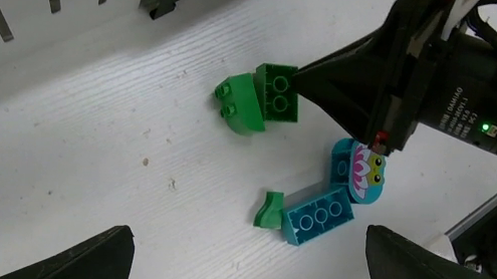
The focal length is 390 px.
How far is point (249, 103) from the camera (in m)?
0.307
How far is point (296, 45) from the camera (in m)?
0.360
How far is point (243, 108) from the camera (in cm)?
30.5
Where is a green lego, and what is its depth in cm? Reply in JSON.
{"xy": [235, 92], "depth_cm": 30.3}
